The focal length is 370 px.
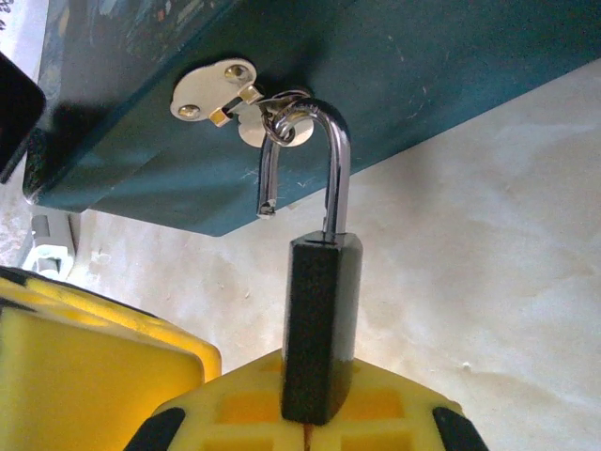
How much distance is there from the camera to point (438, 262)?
0.347 ft

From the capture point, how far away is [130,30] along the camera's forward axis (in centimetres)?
8.7

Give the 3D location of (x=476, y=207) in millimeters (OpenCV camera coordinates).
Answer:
(49, -6, 102)

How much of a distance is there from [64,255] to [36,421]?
0.242 meters

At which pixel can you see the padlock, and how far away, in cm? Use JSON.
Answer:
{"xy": [319, 324], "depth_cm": 5.7}

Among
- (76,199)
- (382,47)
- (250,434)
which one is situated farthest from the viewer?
(76,199)

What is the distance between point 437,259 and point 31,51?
66.2 centimetres

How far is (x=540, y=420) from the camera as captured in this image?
0.084m

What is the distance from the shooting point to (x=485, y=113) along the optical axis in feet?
0.346

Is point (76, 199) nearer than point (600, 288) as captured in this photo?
No

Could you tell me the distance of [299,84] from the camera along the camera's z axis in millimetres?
86

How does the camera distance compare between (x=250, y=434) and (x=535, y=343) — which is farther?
(x=535, y=343)

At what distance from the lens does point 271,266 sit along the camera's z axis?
0.480 feet

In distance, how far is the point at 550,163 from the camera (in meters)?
0.092

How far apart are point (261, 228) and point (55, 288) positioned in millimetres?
75

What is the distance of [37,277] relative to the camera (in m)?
0.112

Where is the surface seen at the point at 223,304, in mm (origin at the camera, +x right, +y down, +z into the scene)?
(-34, 33, 160)

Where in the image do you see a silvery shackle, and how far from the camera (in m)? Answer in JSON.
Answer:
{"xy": [333, 164], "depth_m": 0.075}

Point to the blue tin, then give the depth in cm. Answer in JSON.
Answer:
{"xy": [394, 85], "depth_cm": 9.1}

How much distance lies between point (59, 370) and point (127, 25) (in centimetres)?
7.8
